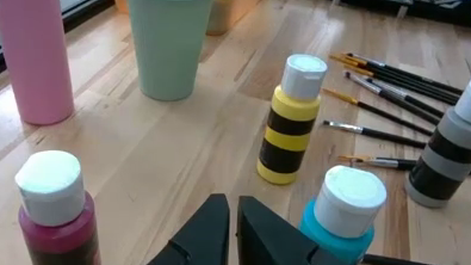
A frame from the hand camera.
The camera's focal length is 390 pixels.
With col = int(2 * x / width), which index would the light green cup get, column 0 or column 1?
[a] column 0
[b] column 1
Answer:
[a] column 0
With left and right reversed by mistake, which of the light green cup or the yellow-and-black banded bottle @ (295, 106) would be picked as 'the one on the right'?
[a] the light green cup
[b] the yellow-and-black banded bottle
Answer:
[a] the light green cup
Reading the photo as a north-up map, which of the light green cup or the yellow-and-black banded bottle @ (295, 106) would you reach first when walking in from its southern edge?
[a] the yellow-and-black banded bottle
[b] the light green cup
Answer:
[a] the yellow-and-black banded bottle
